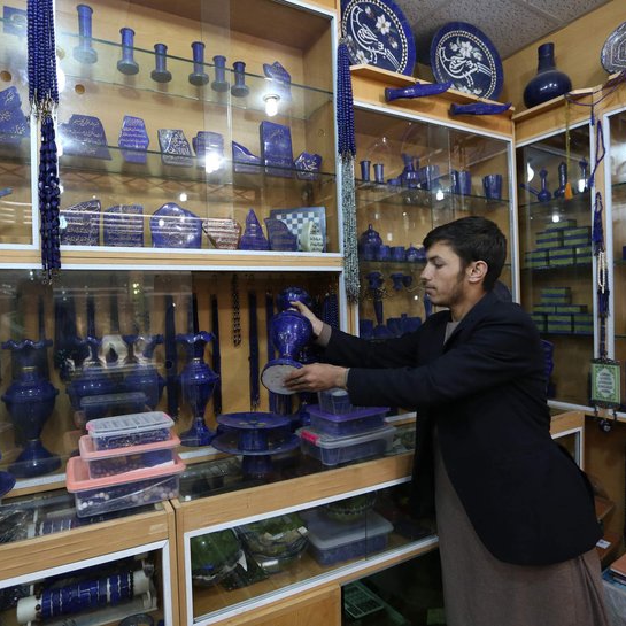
The breadth of the decorative blue wall plate @ 466,60 is about 1 ft.
Between the shop display case @ 557,255 and the clear plastic box @ 121,487, the one closer to the camera is the clear plastic box.
The camera sees the decorative blue wall plate @ 466,60 at a depth of 7 ft.
